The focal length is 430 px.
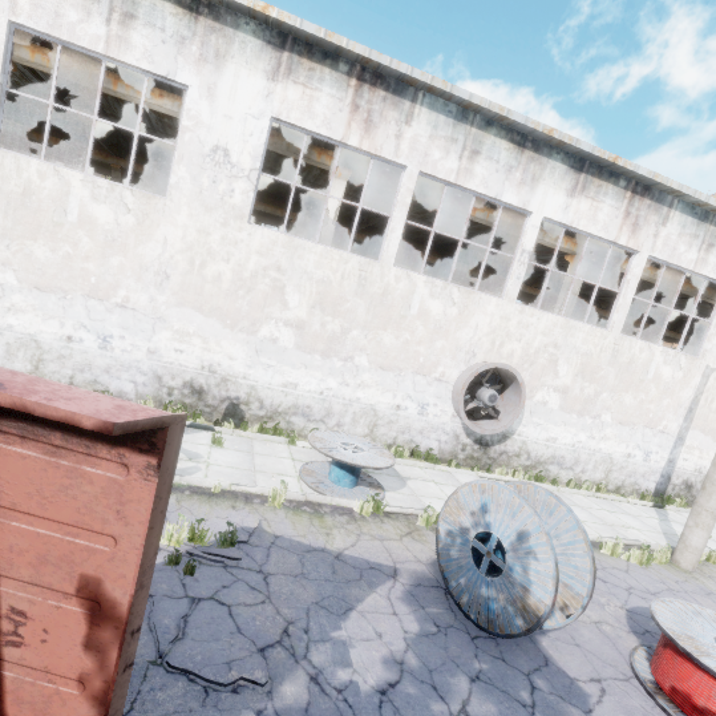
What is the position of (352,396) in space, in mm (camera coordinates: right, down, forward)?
(-195, 1142, 12410)

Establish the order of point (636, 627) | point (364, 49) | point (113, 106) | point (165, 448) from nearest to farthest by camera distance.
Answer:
point (165, 448) < point (636, 627) < point (364, 49) < point (113, 106)

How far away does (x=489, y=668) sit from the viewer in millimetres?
5459

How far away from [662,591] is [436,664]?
6593 mm

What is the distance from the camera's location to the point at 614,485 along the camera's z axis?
51.5 ft

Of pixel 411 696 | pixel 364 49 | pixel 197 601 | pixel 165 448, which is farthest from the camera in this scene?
pixel 364 49

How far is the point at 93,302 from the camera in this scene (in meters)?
10.1

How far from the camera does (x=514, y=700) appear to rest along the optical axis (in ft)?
16.7

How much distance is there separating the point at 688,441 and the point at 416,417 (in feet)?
35.4

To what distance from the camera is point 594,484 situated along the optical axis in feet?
50.7

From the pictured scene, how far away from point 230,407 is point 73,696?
925 centimetres

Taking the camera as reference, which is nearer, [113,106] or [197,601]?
[197,601]

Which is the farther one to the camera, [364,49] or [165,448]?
[364,49]

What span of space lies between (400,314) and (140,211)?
7.25 meters

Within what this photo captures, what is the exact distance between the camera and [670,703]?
578cm

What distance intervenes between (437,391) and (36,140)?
24396 millimetres

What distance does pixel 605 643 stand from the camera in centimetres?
672

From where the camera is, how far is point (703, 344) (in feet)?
51.8

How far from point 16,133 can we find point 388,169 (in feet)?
64.0

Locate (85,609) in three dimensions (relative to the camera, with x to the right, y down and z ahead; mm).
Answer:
(-1615, 1487, 2381)

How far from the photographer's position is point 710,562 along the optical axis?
1156cm

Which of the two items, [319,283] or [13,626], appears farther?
[319,283]

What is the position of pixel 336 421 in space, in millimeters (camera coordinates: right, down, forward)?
(-662, 1887, 12417)
